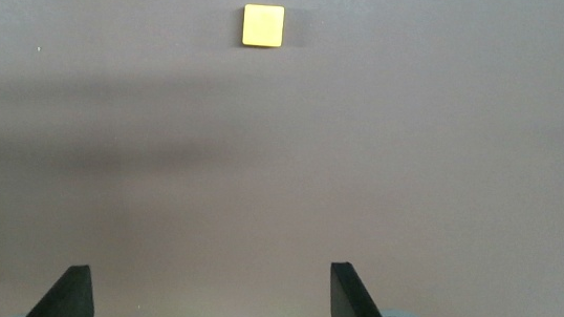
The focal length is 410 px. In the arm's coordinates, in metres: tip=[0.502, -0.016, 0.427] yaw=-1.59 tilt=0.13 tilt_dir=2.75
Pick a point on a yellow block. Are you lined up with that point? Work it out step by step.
Yellow block: at (262, 25)
Going straight down, the gripper lands at: (242, 92)
Offset right in the image ≈ 0.028 m
Offset up in the image ≈ 0.094 m
Image right, in the arm's axes = (cos(yaw), sin(yaw)) = (cos(-1.59), sin(-1.59)) = (-0.019, -1.000)
Image up, in the arm's axes = (-sin(yaw), cos(yaw)) = (1.000, -0.019)
Move = offset right · image right + offset up · image up = 0.028 · (-0.019, -1.000) + 0.094 · (1.000, -0.019) = (0.093, -0.030) m
Goal = tip + move = (0.502, -0.016) + (0.093, -0.030) = (0.595, -0.046) m
Distance to move = √(0.093² + (-0.030)²) = 0.098 m
Lined up (within 0.02 m)? 0.098 ≥ 0.02, so no
